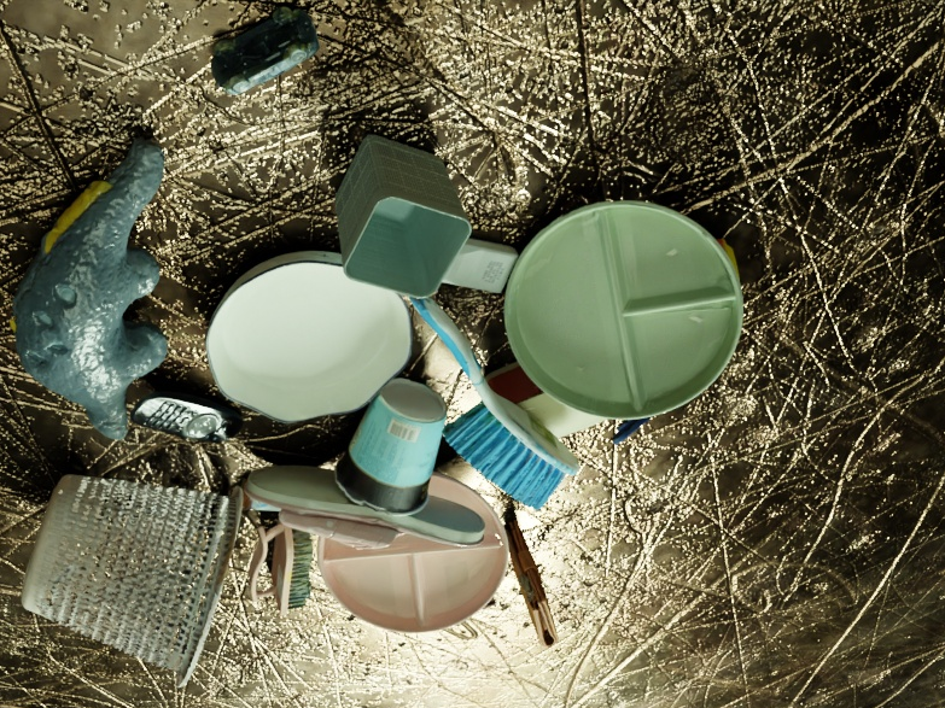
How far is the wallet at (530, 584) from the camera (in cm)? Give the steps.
Opposite edges: (506, 510), (551, 646)
Actual size parallel to the image plane ≈ 18.1 cm
Apparent size = sqrt((551 - 506)^2 + (646 - 510)^2) = 143 px
Focal length ≈ 1110 px
Depth = focal length * actual size / apparent size = 1110 * 18.1 / 143 = 140.5 cm
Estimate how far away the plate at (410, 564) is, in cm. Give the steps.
Opposite edges: (342, 605), (496, 517)
Actual size parallel to the image plane ≈ 21.4 cm
Apparent size = sqrt((496 - 342)^2 + (605 - 517)^2) = 177 px
Depth = focal length * actual size / apparent size = 1110 * 21.4 / 177 = 134.2 cm
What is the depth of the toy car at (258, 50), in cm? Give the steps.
Opposite edges: (213, 77), (313, 22)
Actual size parallel to the image plane ≈ 9.0 cm
Apparent size = sqrt((313 - 213)^2 + (77 - 22)^2) = 114 px
Depth = focal length * actual size / apparent size = 1110 * 9.0 / 114 = 87.6 cm
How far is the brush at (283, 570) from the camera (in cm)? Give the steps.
Opposite edges: (281, 522), (282, 615)
Actual size parallel to the image plane ≈ 11.1 cm
Apparent size = sqrt((282 - 281)^2 + (615 - 522)^2) = 93 px
Depth = focal length * actual size / apparent size = 1110 * 11.1 / 93 = 132.5 cm
